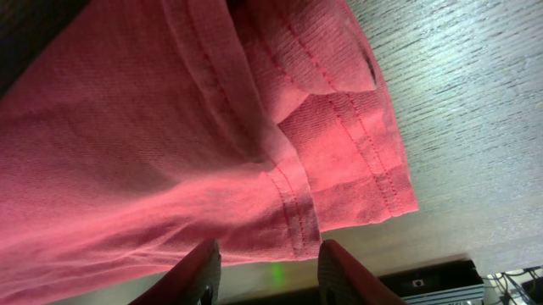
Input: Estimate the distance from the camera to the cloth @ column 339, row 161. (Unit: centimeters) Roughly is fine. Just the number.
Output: 12
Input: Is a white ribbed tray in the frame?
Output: no
